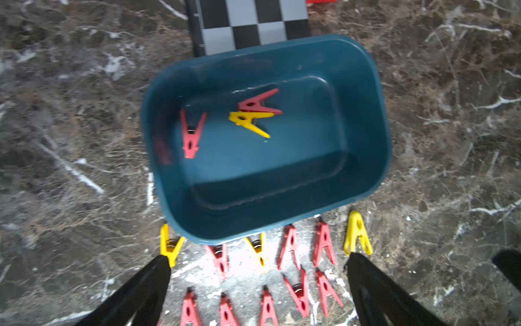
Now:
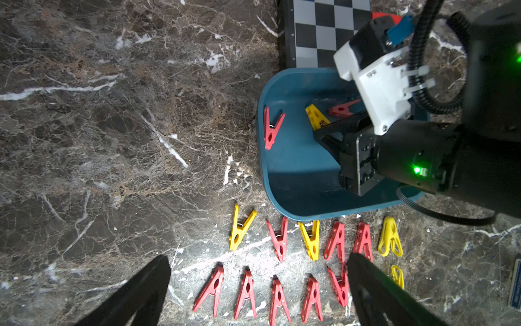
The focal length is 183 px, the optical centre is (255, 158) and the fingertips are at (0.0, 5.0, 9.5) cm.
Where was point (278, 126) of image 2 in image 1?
[199, 130]
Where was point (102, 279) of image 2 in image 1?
[31, 321]
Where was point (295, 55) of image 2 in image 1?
[203, 41]
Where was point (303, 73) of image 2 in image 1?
[193, 66]
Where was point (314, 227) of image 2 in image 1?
[260, 236]
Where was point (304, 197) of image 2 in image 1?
[244, 207]
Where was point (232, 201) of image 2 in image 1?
[161, 222]
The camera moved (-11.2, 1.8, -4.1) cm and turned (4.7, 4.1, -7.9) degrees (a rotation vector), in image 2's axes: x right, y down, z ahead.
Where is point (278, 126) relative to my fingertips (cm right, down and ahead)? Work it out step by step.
In image 1: (199, 130)
Lens distortion: small
With the camera's turn undone = (199, 130) rotated by (-4.7, -4.1, 7.9) degrees = (189, 136)
Shift in x = 189 − 278 = -89 px
Pixels from centre = 189 − 255 = -66 px
Depth = (focal length × move right − pixels from centre × move ahead) ÷ shift = (183 × (-11.2) − (-66) × (-4.1)) ÷ (-89) = (-2049.6 − 270.6) ÷ (-89) = -2320.2 ÷ (-89) = 26.1 cm
Right of the camera ≈ 3.2 cm
Down from the camera ≈ -4.2 cm
From the fingertips = (right, down, depth) − fingertips = (3.2, -4.2, 26.1) − (0.0, 5.0, 9.5) = (3.2, -9.2, 16.6) cm
Is that point where the fingertips would close? no
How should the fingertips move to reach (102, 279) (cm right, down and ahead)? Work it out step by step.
In image 1: (31, 321)
Lens distortion: small
With the camera's turn undone = (31, 321) rotated by (-4.7, -4.1, 7.9) degrees = (-52, 330)
Shift in x = -52 − 102 = -154 px
Pixels from centre = -52 − 255 = -307 px
Depth = (focal length × move right − pixels from centre × move ahead) ÷ shift = (183 × (-11.2) − (-307) × (-4.1)) ÷ (-154) = (-2049.6 − 1258.7) ÷ (-154) = -3308.3 ÷ (-154) = 21.5 cm
Right of the camera ≈ -18.0 cm
Down from the camera ≈ 13.4 cm
From the fingertips = (right, down, depth) − fingertips = (-18.0, 13.4, 21.5) − (0.0, 5.0, 9.5) = (-18.0, 8.4, 12.0) cm
Is that point where the fingertips would close? no
